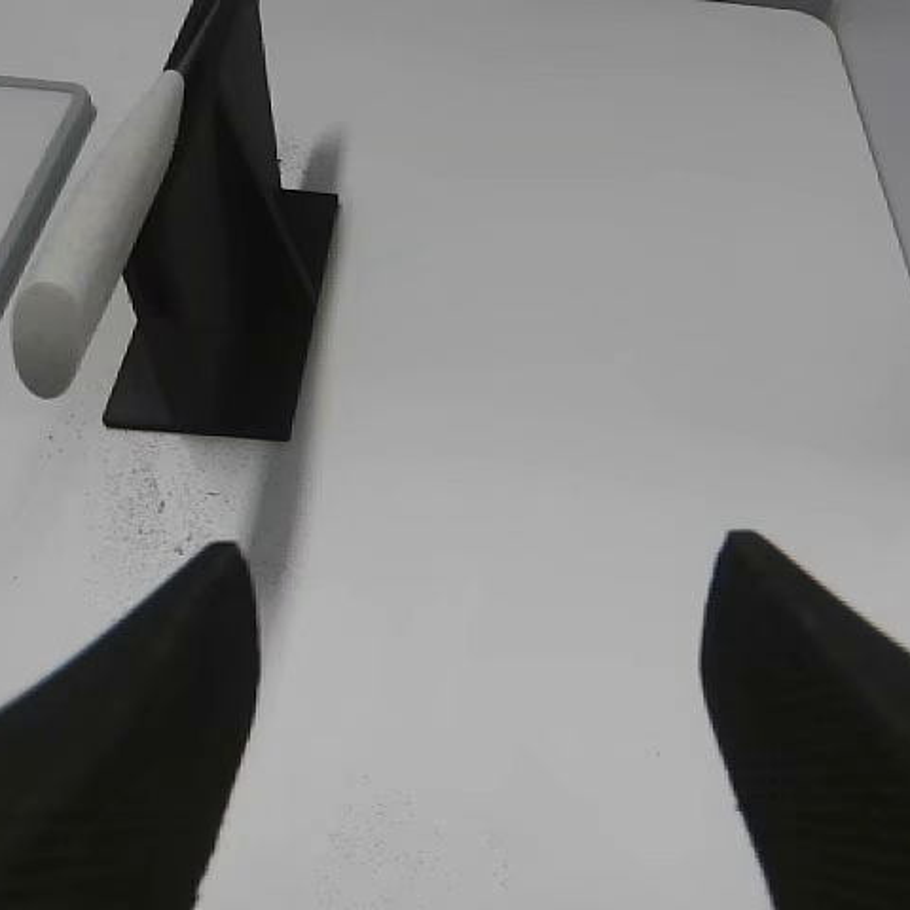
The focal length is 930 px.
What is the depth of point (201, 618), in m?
0.096
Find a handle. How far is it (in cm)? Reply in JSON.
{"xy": [86, 251], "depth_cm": 25.6}
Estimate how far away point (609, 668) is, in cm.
35.5
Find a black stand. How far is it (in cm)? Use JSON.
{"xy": [224, 270], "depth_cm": 38.3}
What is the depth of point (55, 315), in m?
0.248
